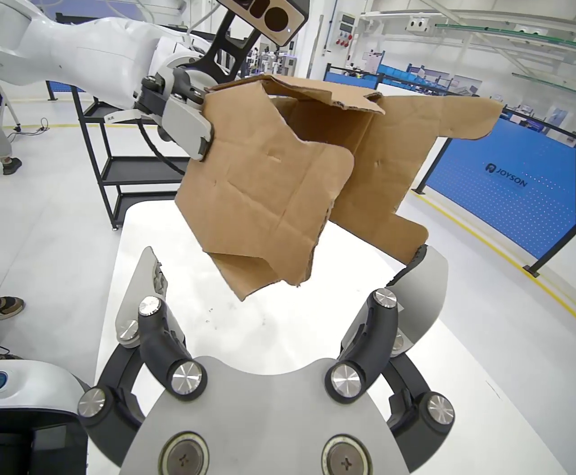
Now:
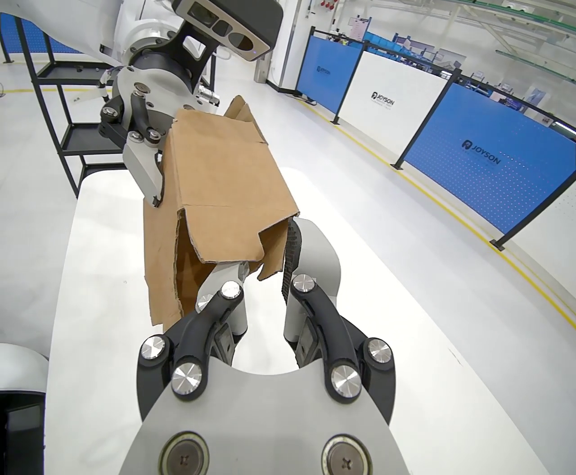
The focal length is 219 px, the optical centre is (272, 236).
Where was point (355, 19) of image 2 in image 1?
[369, 53]
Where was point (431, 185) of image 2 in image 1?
[455, 208]
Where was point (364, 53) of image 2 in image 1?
[379, 85]
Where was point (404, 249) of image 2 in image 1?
hidden
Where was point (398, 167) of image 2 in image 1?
[420, 192]
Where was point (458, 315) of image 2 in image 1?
[494, 349]
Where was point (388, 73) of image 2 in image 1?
hidden
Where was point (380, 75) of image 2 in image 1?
hidden
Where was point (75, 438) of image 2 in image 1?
hidden
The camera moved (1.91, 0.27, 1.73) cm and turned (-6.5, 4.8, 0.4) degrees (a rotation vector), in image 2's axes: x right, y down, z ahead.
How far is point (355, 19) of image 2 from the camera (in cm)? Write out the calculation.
In image 1: (369, 53)
Lens distortion: too large to triangulate
Depth: about 377.2 cm
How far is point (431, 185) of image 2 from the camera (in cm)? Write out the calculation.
In image 1: (455, 208)
Lens distortion: too large to triangulate
Depth: about 254.7 cm
